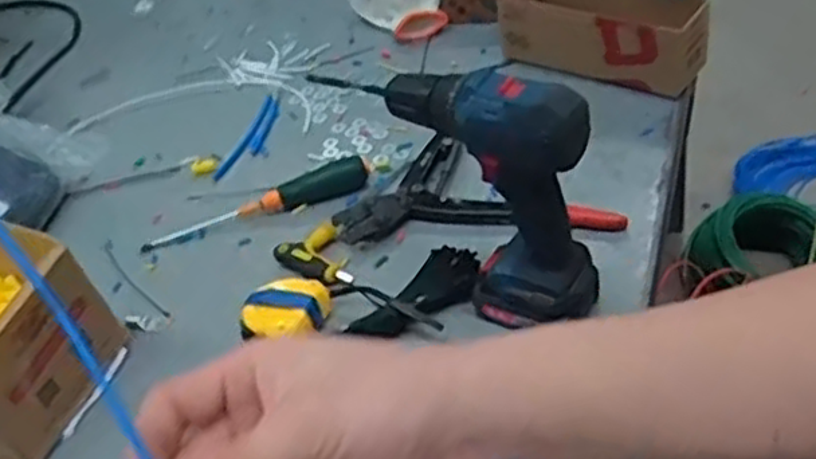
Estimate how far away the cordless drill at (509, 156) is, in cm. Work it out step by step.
Edges: (308, 76), (591, 309)
True size ≈ 28.7 cm
Size in pixels = sqrt((591 - 308)^2 + (309 - 76)^2) = 367 px
Focal length ≈ 850 px
Distance = focal length * true size / size in pixels = 850 * 28.7 / 367 = 66.5 cm
